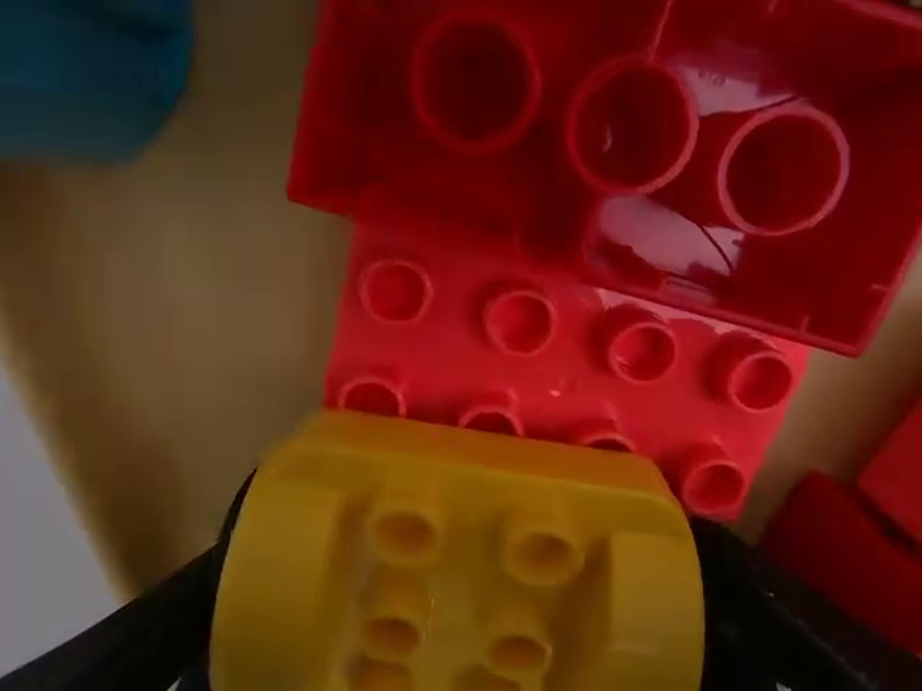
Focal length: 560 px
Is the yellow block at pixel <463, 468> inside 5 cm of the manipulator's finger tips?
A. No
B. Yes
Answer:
B.
